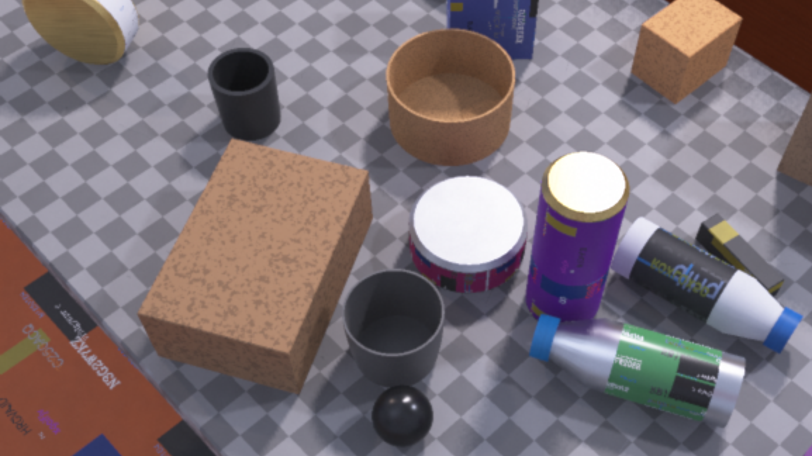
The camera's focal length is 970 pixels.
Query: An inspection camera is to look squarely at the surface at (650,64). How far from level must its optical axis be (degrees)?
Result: 0
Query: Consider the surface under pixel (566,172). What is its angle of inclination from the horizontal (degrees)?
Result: 0
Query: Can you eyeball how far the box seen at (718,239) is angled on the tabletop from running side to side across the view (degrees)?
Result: 58
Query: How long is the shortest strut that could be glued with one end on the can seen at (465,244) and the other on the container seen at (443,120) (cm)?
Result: 3.6
